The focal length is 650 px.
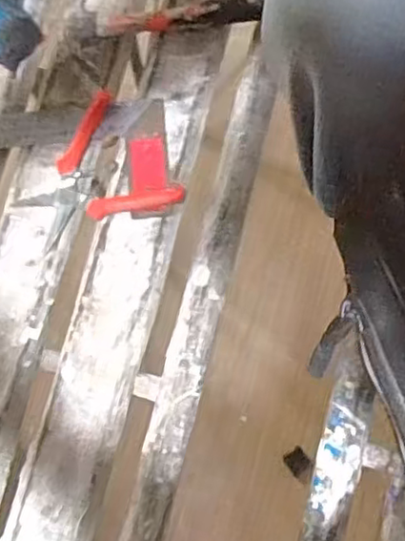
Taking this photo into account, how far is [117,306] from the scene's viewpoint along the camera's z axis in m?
0.640

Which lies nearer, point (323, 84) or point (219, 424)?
point (323, 84)

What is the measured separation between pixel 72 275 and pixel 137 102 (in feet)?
1.893

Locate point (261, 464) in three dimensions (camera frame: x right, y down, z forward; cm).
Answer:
(20.3, 67.0, 223.9)

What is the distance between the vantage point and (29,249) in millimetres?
650

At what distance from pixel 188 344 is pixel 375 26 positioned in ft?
1.346

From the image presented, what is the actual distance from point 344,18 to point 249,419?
82.32 inches

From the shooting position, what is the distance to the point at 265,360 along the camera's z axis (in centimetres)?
234.6

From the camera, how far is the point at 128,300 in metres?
0.641

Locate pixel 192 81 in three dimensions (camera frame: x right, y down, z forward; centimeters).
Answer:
(-1.0, -19.7, 68.3)

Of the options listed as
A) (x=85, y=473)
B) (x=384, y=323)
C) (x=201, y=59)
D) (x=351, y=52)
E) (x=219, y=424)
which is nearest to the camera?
(x=384, y=323)

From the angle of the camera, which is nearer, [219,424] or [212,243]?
[212,243]

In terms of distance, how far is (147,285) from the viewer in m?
0.644

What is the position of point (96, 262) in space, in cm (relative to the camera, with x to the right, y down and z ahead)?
(-10.6, -0.7, 64.8)

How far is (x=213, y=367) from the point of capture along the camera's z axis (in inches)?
90.31

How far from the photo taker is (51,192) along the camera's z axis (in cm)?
66.8

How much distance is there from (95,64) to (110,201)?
0.517 ft

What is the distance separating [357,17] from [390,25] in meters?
0.013

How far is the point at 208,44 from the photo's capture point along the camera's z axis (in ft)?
2.261

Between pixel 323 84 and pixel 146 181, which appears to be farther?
pixel 146 181

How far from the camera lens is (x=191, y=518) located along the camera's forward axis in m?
2.142

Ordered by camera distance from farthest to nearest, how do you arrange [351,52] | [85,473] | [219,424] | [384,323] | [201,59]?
[219,424] → [201,59] → [85,473] → [351,52] → [384,323]

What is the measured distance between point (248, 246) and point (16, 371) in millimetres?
1785
